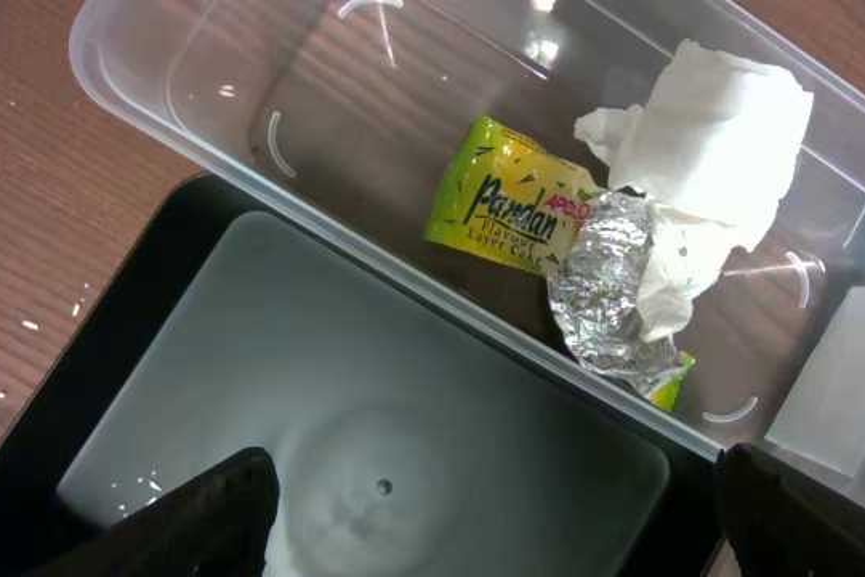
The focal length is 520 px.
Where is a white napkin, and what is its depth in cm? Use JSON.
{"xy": [710, 143], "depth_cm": 19.6}
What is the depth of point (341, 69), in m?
0.243
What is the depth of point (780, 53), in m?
0.169
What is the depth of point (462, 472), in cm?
24.9
